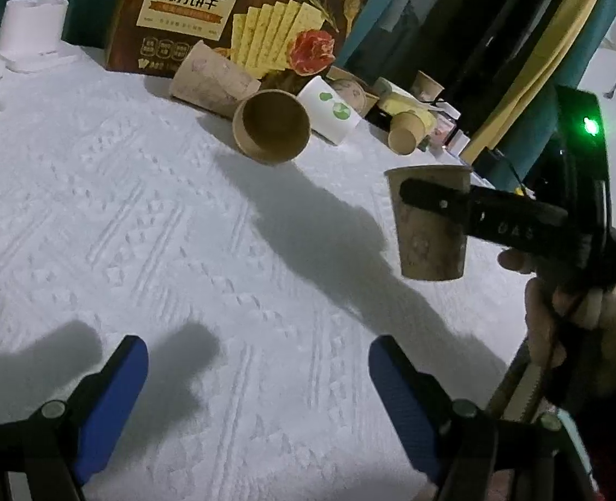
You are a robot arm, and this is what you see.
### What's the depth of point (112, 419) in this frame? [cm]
7.3 cm.

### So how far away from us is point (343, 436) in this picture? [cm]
17.0 cm.

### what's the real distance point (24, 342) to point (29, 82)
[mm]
288 mm.

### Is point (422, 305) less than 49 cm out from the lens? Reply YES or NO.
YES.

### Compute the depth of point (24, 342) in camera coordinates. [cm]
10.8 cm.

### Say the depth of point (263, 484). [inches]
5.1 in.

